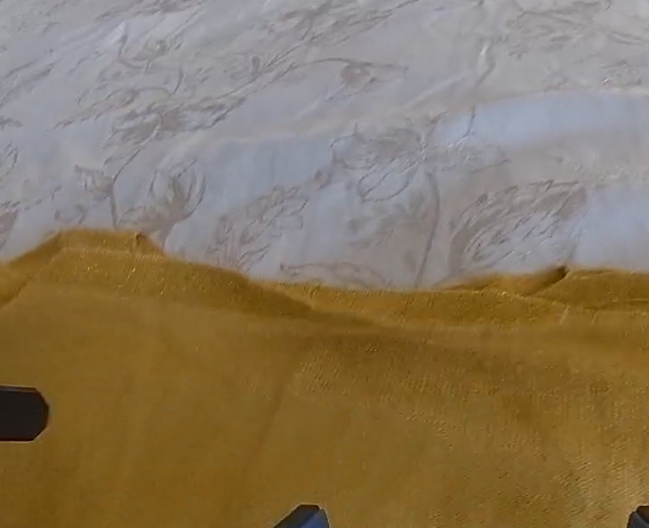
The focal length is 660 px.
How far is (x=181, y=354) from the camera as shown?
0.790ft

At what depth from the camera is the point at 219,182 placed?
0.322m

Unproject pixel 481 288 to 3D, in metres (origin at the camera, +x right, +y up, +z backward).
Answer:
(0.054, -0.008, -0.221)

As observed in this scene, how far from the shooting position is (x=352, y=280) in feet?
0.814

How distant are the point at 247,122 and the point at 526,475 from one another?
25.4 cm

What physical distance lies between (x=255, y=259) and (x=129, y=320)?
5.8cm

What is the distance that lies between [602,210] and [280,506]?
0.512ft

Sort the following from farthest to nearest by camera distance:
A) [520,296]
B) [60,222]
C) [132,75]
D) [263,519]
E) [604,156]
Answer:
1. [132,75]
2. [60,222]
3. [604,156]
4. [520,296]
5. [263,519]

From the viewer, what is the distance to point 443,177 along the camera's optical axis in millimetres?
272

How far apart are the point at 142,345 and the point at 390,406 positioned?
10.9 cm

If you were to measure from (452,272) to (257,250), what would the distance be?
0.087 metres

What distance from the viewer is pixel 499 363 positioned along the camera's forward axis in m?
0.193

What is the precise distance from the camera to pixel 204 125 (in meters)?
0.370

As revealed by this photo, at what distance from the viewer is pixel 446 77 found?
0.334 metres

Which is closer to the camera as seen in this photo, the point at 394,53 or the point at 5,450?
the point at 5,450

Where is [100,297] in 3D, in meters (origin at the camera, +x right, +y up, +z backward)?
(-0.101, -0.012, -0.284)

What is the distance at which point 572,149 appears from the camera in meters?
0.262

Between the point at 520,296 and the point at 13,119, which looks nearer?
the point at 520,296

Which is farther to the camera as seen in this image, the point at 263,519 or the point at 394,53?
the point at 394,53

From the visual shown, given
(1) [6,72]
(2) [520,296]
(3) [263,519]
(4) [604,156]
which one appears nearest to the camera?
(3) [263,519]

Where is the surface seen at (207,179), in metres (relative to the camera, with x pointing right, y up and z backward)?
(-0.060, 0.043, -0.327)

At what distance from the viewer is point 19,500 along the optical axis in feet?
0.697

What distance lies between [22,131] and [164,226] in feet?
0.766
